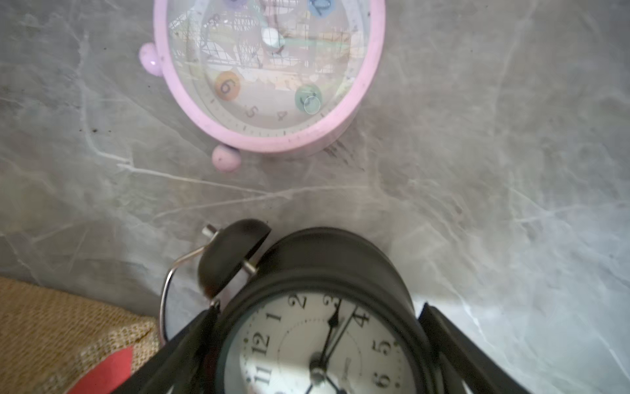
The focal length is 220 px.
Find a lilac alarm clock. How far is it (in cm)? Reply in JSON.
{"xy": [267, 67], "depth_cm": 9.1}
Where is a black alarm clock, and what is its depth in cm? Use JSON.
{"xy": [320, 327], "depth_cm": 8.3}
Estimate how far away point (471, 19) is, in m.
0.104
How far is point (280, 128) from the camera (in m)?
0.089
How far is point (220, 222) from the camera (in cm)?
12.1
